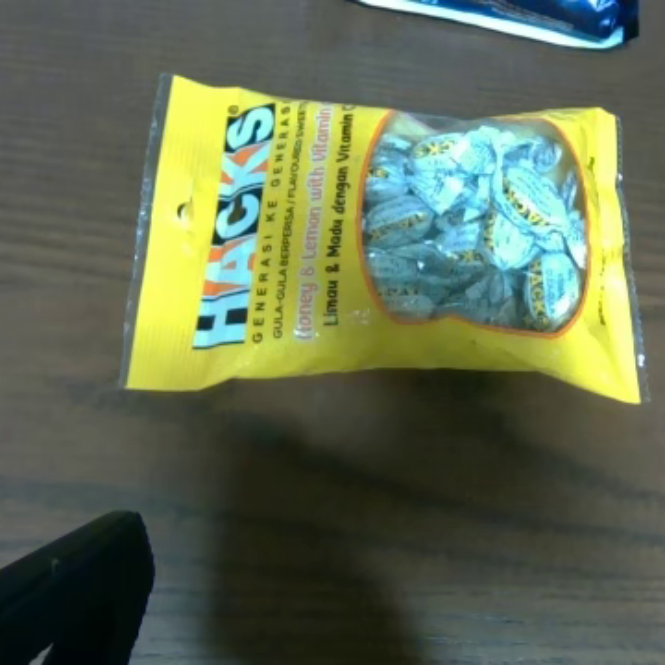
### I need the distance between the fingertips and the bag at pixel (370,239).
111 millimetres in a straight line.

